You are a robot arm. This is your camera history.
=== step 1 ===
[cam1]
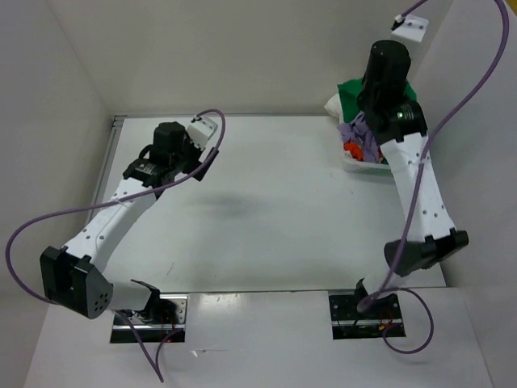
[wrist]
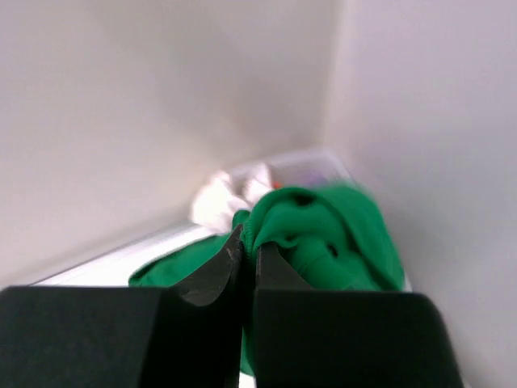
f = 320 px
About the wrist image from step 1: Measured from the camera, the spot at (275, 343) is 1.2 in away.
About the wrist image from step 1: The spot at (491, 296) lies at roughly 16.8 in from the camera.
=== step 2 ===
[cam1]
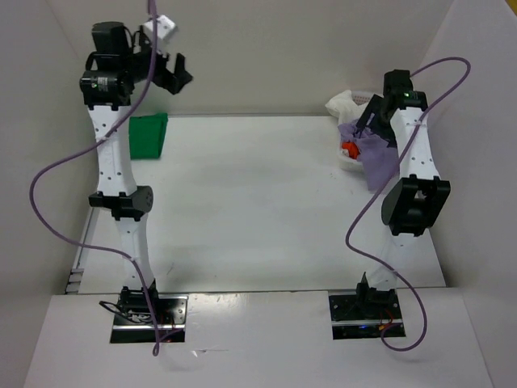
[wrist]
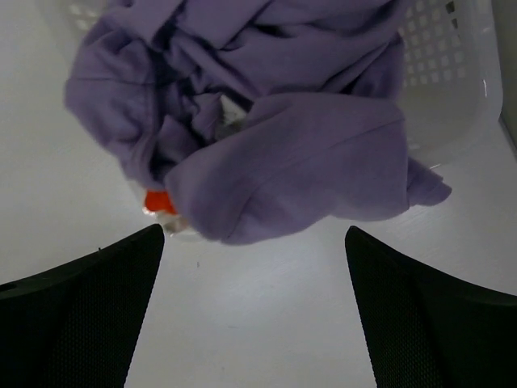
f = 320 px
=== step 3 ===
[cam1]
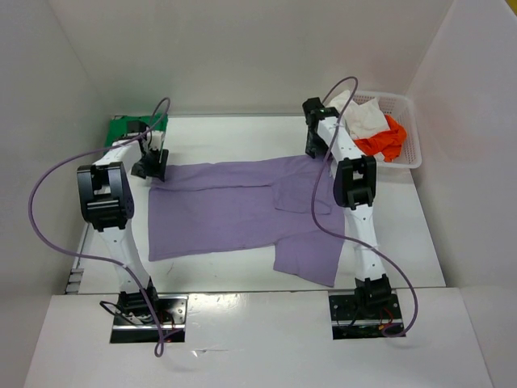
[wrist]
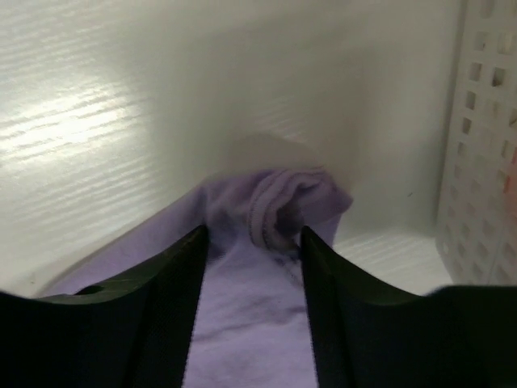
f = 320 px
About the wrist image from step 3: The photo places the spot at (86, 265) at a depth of 5.7 in.
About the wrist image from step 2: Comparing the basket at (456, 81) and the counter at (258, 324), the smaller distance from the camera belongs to the basket.
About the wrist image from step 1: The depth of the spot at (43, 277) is 24.7 in.
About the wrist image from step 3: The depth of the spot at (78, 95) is 4.5 in.
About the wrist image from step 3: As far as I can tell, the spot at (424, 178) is 6.3 in from the camera.
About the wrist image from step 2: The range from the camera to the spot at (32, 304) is 2.6 in.
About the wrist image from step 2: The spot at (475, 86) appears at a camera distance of 8.5 in.
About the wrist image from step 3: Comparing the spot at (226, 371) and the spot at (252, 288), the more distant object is the spot at (226, 371).
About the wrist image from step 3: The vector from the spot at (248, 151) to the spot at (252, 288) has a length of 2.8 in.
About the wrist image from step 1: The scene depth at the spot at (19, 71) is 13.3 in.
